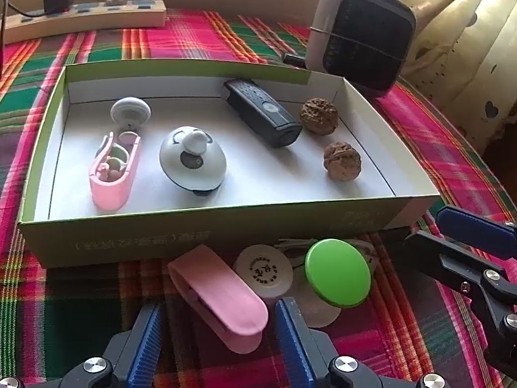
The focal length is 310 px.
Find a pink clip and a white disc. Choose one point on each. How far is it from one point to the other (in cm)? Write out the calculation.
Pink clip: pixel (219, 296), depth: about 11.4 cm
White disc: pixel (262, 272), depth: about 12.9 cm
Offset across the image: about 2.0 cm
Depth offset = 12.9 - 11.4 = 1.5 cm
Total distance = sqrt(offset across the image^2 + depth offset^2) = sqrt(2.0^2 + 1.5^2) = 2.5 cm
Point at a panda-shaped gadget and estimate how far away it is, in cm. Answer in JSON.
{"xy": [191, 158], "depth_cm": 15.9}
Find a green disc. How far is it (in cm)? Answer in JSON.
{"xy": [337, 272], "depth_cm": 12.3}
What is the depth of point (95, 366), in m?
0.075
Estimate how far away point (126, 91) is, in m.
0.209
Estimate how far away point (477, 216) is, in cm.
12.7
